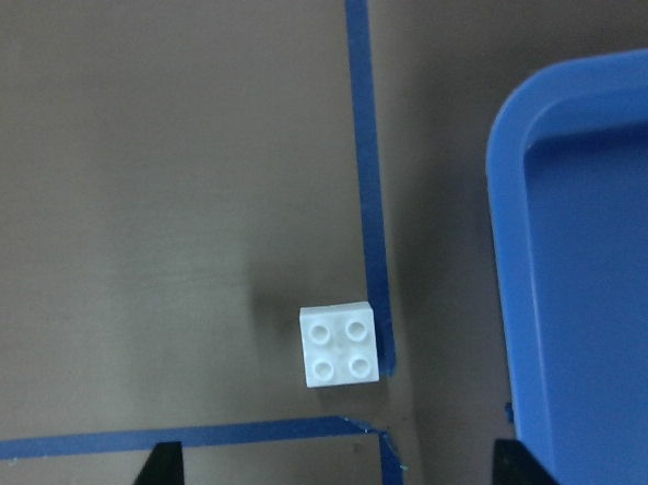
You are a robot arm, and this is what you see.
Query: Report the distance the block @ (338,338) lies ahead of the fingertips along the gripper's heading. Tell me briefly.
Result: 2.4 inches from the fingertips.
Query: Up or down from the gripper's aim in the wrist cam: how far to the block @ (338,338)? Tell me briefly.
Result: Looks like 0.7 inches up.
